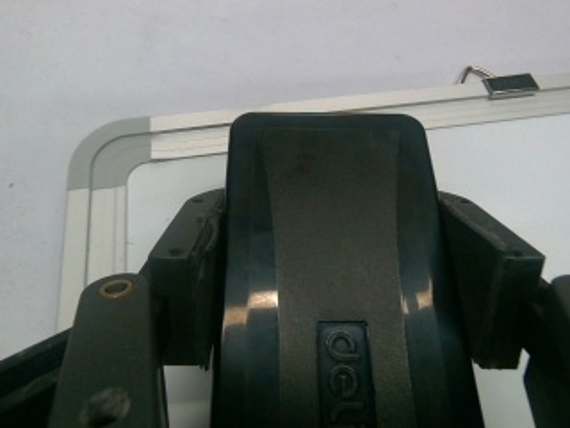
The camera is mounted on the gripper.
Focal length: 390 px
(1) I need to know which is nearer the camera, the point at (211,81) or the point at (408,353).
Solution: point at (408,353)
(2) How far does the point at (166,159) sit from the eraser at (326,268) (centimeters)?
Solution: 7.1
(3) Checking: how far is the point at (257,248) from the point at (211,81) (centimeters)?
Solution: 10.0
(4) Please compare the eraser at (326,268) and the point at (166,159) and say which is nearer to the camera.
Solution: eraser at (326,268)
(5) Camera distance of the point at (553,156) (centimeters)?
Solution: 13.1
(6) Out of the point at (257,248) and the point at (519,107), which is closer in?
Solution: point at (257,248)
